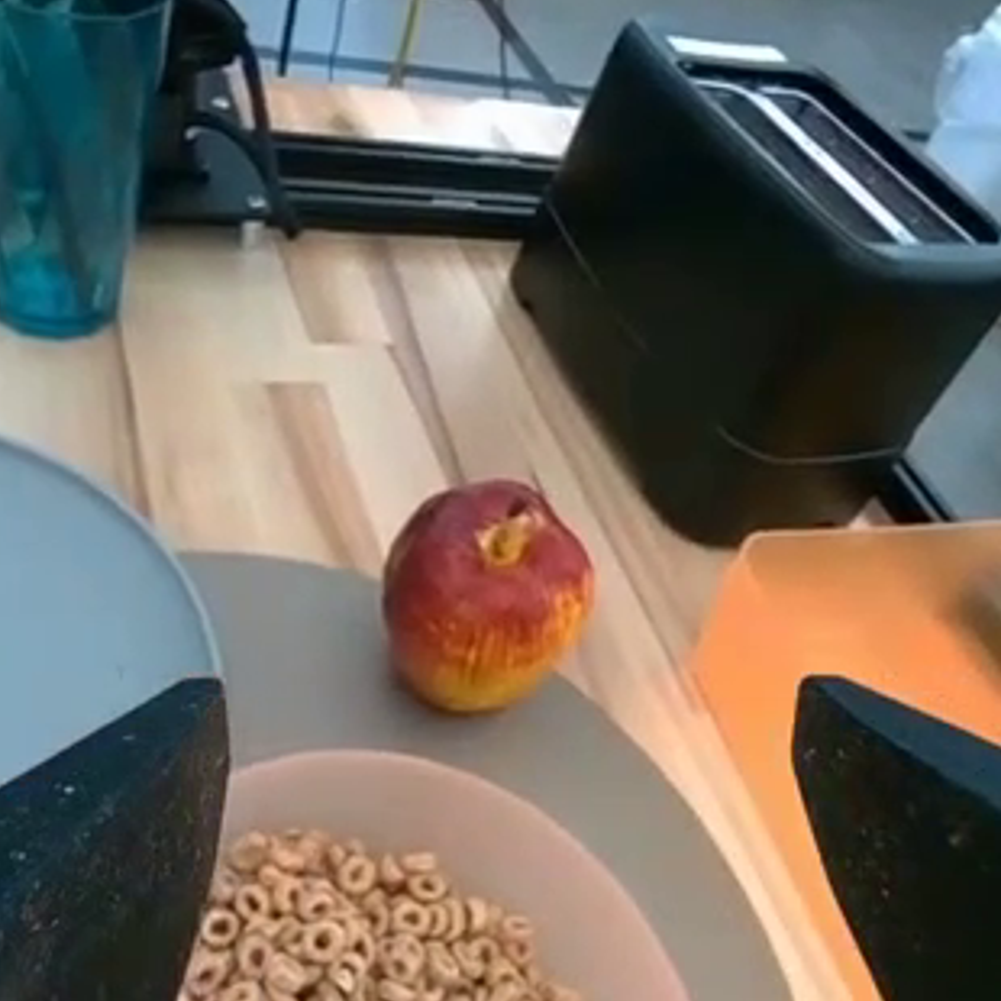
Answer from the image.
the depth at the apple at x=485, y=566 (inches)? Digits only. 13.9
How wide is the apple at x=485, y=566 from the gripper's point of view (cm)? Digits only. 7.9
